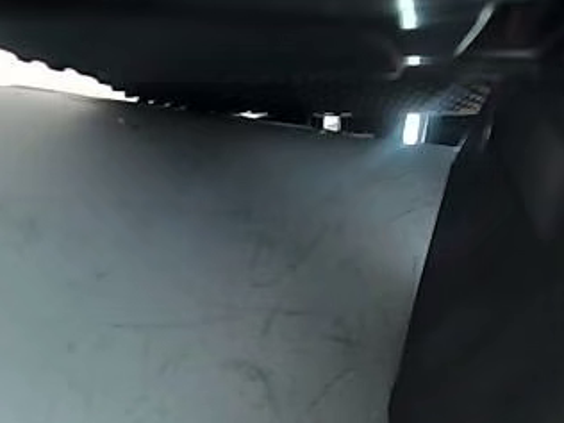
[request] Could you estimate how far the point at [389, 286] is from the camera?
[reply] Approximately 7.4 cm
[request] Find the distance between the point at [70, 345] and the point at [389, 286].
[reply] Approximately 4.3 cm
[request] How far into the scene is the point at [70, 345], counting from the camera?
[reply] Approximately 7.0 cm
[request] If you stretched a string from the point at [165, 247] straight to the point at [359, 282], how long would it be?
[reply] Approximately 2.7 cm
